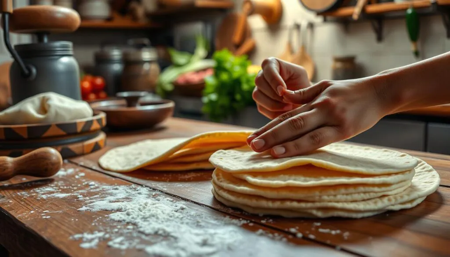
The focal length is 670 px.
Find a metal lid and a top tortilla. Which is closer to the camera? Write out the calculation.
Metal lid: pixel (45, 49), depth ≈ 118.9 cm
Top tortilla: pixel (317, 159), depth ≈ 85.4 cm
Depths: 85.4 < 118.9
Answer: top tortilla
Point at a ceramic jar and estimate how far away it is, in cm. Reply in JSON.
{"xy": [139, 67], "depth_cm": 210.8}
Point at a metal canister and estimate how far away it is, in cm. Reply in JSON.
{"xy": [45, 70], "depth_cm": 119.7}
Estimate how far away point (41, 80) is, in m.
1.197
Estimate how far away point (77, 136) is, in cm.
112.1
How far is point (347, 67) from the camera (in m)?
1.831
